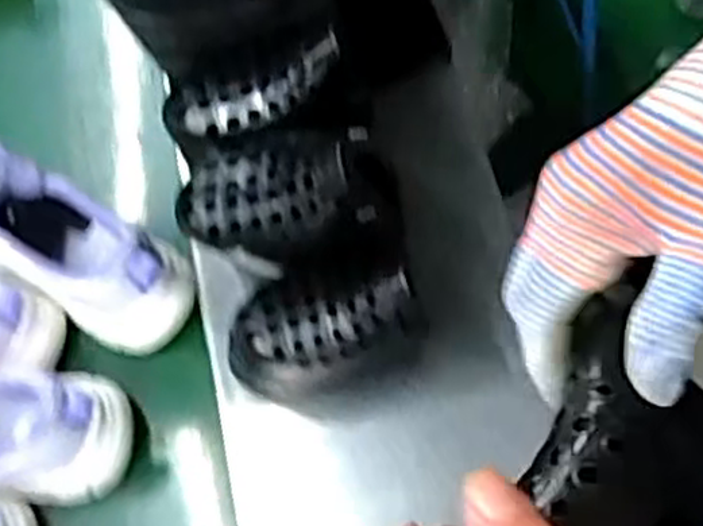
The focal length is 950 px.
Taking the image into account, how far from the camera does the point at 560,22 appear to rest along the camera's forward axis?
5.375 ft

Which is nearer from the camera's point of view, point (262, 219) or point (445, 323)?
point (262, 219)

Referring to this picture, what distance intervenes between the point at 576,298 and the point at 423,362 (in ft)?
1.07

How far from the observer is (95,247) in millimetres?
719

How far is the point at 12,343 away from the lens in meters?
0.66

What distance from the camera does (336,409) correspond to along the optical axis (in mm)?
660

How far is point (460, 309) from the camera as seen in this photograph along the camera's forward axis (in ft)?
2.21

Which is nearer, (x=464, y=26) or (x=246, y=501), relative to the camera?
(x=246, y=501)

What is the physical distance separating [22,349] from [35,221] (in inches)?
3.73

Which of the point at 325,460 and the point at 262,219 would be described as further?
the point at 325,460

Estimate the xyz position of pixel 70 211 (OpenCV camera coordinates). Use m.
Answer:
(-0.203, -0.038, 0.702)

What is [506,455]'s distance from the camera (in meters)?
0.65

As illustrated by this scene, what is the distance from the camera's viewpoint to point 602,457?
1.054 ft

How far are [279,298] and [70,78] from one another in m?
0.46

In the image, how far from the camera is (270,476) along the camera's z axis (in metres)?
0.65

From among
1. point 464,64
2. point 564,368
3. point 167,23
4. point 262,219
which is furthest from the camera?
point 464,64

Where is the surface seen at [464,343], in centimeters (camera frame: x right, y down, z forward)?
(8.0, 5.6, 66.5)

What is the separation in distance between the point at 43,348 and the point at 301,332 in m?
0.20

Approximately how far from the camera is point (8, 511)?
656 millimetres

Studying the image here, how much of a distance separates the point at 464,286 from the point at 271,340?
6.22 inches

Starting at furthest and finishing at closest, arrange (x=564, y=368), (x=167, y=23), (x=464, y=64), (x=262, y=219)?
1. (x=464, y=64)
2. (x=167, y=23)
3. (x=262, y=219)
4. (x=564, y=368)

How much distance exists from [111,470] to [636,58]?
4.331ft

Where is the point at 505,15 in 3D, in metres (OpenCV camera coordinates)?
(0.236, -0.380, 1.434)
